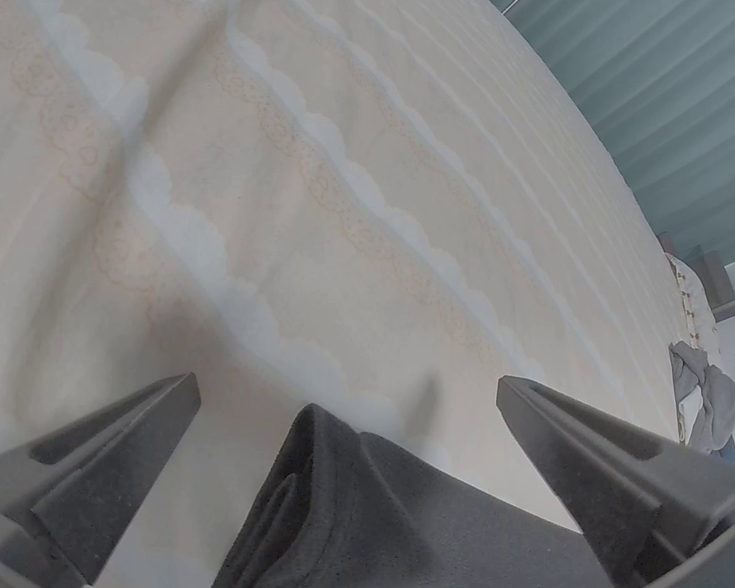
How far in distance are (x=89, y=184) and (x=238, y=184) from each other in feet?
0.156

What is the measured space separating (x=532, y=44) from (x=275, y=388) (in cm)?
150.9

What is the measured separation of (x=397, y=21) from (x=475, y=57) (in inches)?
5.65

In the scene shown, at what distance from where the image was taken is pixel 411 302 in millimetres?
136

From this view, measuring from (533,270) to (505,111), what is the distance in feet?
0.655

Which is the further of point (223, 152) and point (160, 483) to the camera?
point (223, 152)

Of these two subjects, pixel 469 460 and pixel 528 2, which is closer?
pixel 469 460

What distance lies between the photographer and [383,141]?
0.507 ft

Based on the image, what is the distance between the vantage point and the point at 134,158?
0.261 ft

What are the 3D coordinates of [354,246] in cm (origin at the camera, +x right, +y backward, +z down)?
(-0.5, -12.6, -1.8)

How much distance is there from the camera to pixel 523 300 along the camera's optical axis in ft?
0.634

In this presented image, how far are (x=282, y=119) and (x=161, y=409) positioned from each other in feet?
0.373

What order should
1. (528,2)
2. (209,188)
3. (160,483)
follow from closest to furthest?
(160,483) < (209,188) < (528,2)

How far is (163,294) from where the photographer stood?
0.264ft

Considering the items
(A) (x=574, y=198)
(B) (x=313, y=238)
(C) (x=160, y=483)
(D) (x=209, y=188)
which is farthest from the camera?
(A) (x=574, y=198)

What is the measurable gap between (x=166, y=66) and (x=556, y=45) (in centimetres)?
148.1

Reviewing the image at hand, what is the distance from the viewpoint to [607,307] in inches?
11.98

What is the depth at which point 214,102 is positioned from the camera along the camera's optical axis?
10.1 cm

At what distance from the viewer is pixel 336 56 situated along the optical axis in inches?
6.03

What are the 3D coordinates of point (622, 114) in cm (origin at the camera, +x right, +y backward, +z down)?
(108.6, -102.2, -68.0)

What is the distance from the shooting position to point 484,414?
0.475ft

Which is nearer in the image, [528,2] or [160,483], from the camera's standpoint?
[160,483]

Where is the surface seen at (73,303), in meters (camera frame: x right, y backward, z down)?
(-0.073, -0.065, 0.006)
